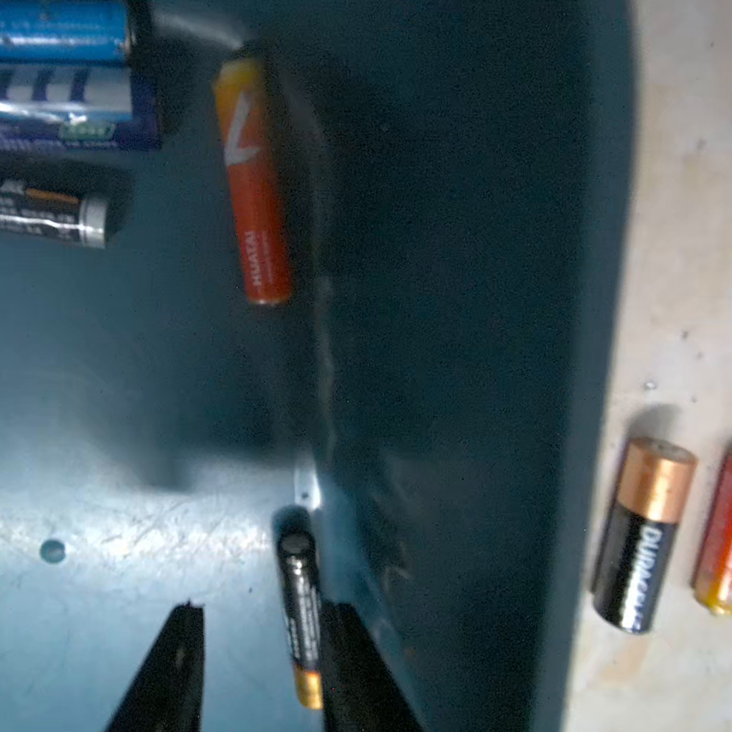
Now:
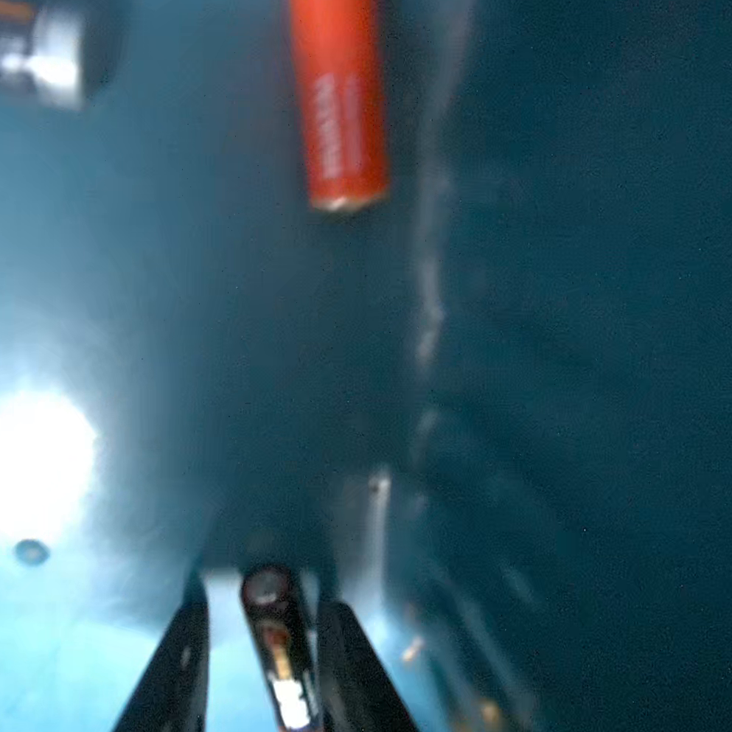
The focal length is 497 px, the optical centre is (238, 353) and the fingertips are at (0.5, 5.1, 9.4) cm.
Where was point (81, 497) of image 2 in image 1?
[91, 507]
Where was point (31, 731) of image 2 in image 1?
[42, 711]
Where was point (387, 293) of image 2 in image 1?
[298, 354]
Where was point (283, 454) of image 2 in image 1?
[235, 468]
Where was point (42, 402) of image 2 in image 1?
[66, 438]
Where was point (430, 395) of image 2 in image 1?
[331, 421]
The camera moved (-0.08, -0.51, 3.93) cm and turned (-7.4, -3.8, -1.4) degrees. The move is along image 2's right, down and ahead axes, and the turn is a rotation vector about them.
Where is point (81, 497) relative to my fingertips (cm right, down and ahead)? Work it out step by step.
In image 1: (91, 507)
Lens distortion: small
Corrected for the turn = (91, 507) rotated by (7.4, 3.8, 1.4) degrees = (127, 434)
Disparity in y = 434 - 497 = -63 px
Pixels from centre = 434 - 353 = 81 px
Depth = (focal length · move down - pixels from centre · move ahead) / disparity = (497 · (-0.51) - 81 · 3.93) / (-63) = (-253.47 - 318.33) / (-63) = -571.8 / (-63) = 9.1 cm
Right of the camera = (x - centre x) · depth / focal length = (81 - 238) · 9.1 / 497 = -2.9 cm
Down from the camera = (y - centre y) · depth / focal length = (497 - 353) · 9.1 / 497 = 2.6 cm
Offset = (right, down, depth) - fingertips = (-2.9, 2.6, 9.1) - (0.5, 5.1, 9.4) = (-3.4, -2.5, -0.3) cm
Would closing now pinch that exact spot? no
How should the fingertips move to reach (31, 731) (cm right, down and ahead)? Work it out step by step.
In image 1: (42, 711)
Lens distortion: small
Corrected for the turn = (42, 711) rotated by (7.4, 3.8, 1.4) degrees = (85, 611)
Disparity in y = 611 - 731 = -120 px
Pixels from centre = 611 - 353 = 258 px
Depth = (focal length · move down - pixels from centre · move ahead) / disparity = (497 · (-0.51) - 258 · 3.93) / (-120) = (-253.47 - 1013.94) / (-120) = -1267.41 / (-120) = 10.6 cm
Right of the camera ≈ -4.4 cm
Down from the camera ≈ 7.6 cm
Offset = (right, down, depth) - fingertips = (-4.4, 7.6, 10.6) - (0.5, 5.1, 9.4) = (-4.9, 2.5, 1.2) cm
Would closing now pinch that exact spot? no
